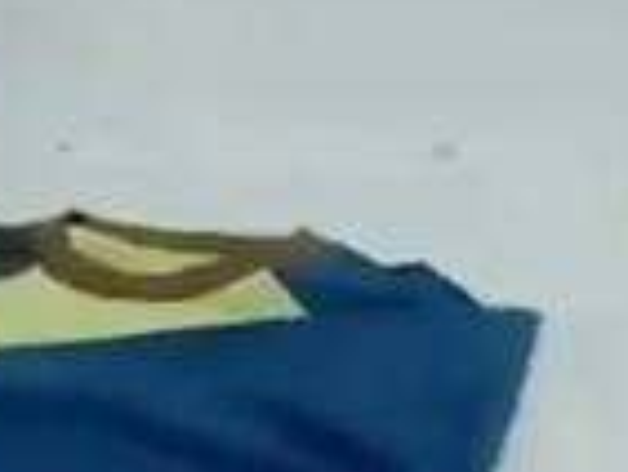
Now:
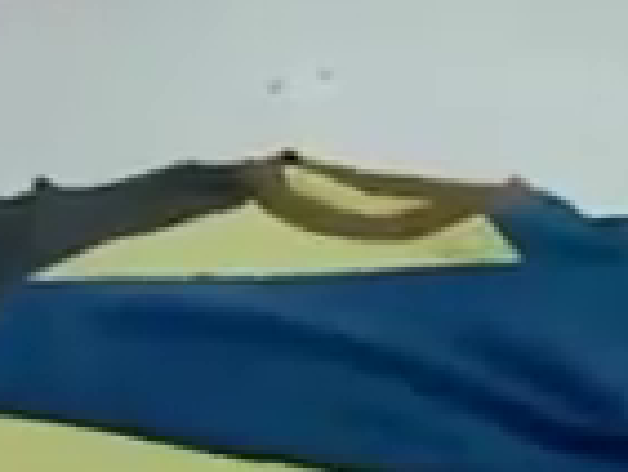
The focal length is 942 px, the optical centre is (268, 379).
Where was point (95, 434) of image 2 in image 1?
out of view
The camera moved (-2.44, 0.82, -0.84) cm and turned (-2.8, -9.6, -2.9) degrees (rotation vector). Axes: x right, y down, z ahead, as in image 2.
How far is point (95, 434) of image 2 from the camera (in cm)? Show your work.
Match in image 1: out of view, so can't triangulate
Estimated depth: about 34.1 cm
